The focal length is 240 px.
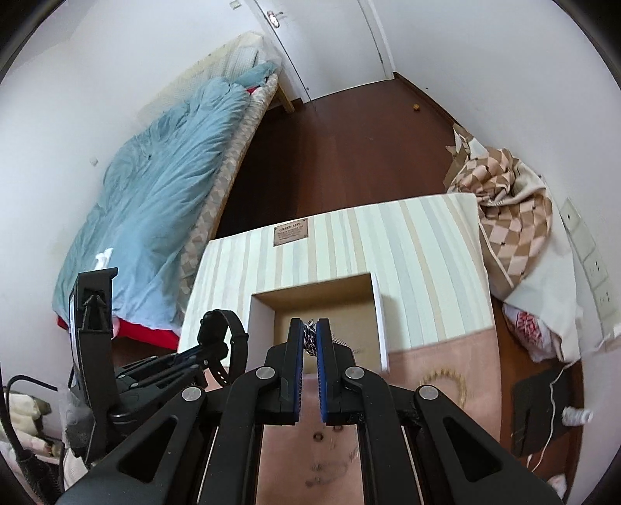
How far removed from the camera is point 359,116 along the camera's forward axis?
4.785 feet

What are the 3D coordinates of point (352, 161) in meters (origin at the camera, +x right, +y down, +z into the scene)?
(0.238, -0.559, 1.212)

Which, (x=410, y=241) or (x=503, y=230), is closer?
(x=410, y=241)

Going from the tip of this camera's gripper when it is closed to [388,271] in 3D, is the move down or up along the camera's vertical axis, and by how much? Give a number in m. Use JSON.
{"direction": "up", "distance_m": 0.025}

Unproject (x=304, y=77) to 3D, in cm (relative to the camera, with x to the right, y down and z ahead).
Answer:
(-4.0, -172.0, 172.0)

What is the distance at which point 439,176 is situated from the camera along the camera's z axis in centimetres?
94.7

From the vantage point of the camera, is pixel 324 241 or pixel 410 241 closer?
pixel 410 241

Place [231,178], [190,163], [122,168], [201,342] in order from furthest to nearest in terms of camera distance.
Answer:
[122,168]
[231,178]
[190,163]
[201,342]

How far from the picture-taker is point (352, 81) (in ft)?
5.736

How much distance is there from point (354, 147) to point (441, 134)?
0.539 metres

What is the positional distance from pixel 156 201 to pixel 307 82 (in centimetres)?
198.4

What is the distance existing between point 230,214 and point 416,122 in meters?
1.310

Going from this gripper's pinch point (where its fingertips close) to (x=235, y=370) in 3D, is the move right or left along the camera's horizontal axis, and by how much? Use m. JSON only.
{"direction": "left", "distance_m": 0.067}

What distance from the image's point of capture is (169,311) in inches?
19.26

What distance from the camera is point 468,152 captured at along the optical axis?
0.667 m

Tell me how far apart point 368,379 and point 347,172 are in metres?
1.239

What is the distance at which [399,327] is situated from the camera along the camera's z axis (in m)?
0.303

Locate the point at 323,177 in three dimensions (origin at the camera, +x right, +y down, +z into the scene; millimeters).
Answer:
(77, -468, 1234)

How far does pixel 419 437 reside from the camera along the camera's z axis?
0.049 meters

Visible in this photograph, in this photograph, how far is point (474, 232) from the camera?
343mm

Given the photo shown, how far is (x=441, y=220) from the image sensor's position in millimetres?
354

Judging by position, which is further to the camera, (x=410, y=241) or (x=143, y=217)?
(x=143, y=217)

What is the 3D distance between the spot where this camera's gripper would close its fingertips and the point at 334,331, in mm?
217

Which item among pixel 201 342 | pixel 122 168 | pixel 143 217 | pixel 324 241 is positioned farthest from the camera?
pixel 122 168

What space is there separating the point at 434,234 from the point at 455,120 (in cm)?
118.1

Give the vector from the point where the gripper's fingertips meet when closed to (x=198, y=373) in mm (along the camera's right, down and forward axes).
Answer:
(-81, 43, 18)

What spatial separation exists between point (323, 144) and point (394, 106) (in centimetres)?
65.7
